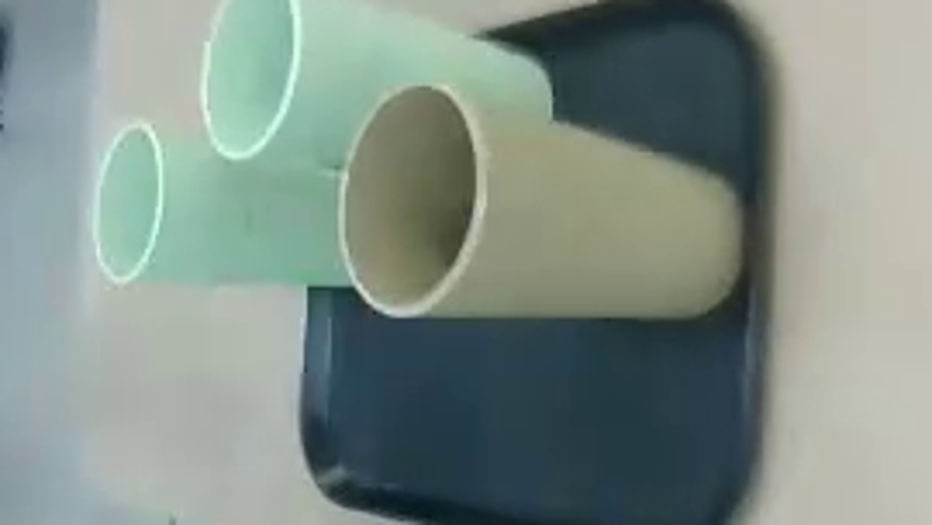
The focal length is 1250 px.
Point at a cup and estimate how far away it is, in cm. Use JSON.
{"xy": [302, 60], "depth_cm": 51.4}
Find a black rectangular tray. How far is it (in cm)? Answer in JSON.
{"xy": [578, 440], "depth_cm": 59.2}
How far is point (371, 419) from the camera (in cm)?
73.4
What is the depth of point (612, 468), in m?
0.572
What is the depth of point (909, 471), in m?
0.443
